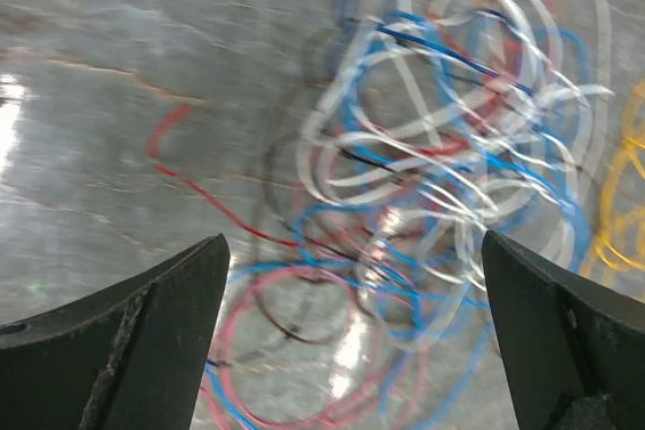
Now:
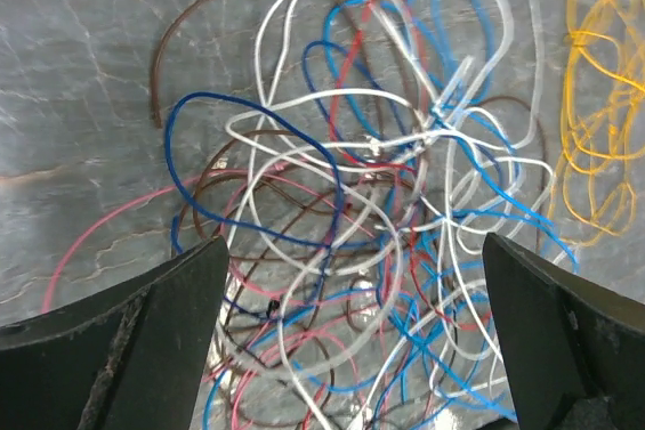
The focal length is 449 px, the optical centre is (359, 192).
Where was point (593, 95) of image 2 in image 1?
[632, 198]
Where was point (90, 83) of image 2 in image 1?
[253, 46]
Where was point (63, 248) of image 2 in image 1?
[187, 165]
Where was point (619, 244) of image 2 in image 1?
hidden
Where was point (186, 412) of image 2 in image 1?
on the gripper
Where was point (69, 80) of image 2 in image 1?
[240, 39]
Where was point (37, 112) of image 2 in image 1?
[210, 54]
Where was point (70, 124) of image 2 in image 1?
[228, 72]
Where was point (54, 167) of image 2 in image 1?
[205, 99]
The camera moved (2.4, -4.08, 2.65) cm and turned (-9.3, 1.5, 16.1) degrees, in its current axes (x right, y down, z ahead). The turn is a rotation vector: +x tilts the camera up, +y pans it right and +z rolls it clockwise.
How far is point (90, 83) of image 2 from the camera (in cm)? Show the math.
Same point in image 1: (253, 46)
Lens distortion: small
Without the rotation = (253, 46) rotated by (9.3, -1.5, -16.1) degrees = (184, 0)
Disparity in x = 184 - 90 = 94 px
Pixels from centre = 184 - 359 = -175 px
Depth = (focal length · move right - pixels from centre · move ahead) / disparity = (449 · 2.4 - (-175) · 2.65) / 94 = (1077.6 - (-463.75)) / 94 = 1541.35 / 94 = 16.4 cm
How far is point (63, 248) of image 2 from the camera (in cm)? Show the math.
Same point in image 1: (187, 165)
Lens distortion: small
Without the rotation = (187, 165) rotated by (9.3, -1.5, -16.1) degrees = (160, 143)
Disparity in y = 143 - 248 = -105 px
Pixels from centre = 143 - 192 = -49 px
Depth = (focal length · move down - pixels from centre · move ahead) / disparity = (449 · (-4.08) - (-49) · 2.65) / (-105) = (-1831.92 - (-129.85)) / (-105) = -1702.07 / (-105) = 16.2 cm
